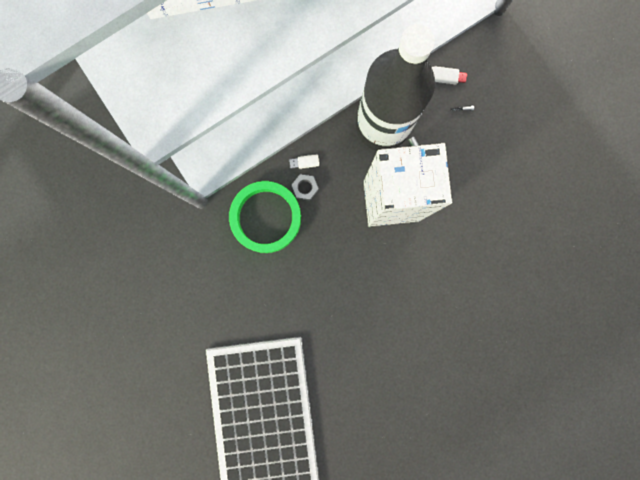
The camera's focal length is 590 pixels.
Q: How far does the camera sit from the nut at [303, 179]?
A) 31.9 inches B) 16.9 inches C) 60.1 inches
A: A
Q: What's the distance from my viewpoint to the plug at [448, 75]?
A) 67.7 inches B) 32.5 inches
A: B
Q: Is the box at [407, 184] less than 20 inches away from where the picture was taken?
A) Yes B) No
A: B
Q: Please report the distance between the lens and the point at [153, 195].
A) 32.5 inches B) 50.6 inches
A: A
Q: Estimate the distance from the camera to the point at [338, 44].
A) 11.1 inches B) 22.5 inches C) 45.7 inches
A: B
Q: State how much farther from the camera the point at [164, 181] is than the point at [10, 63].
A) 3.0 inches B) 1.5 inches C) 5.8 inches D) 11.3 inches
A: D
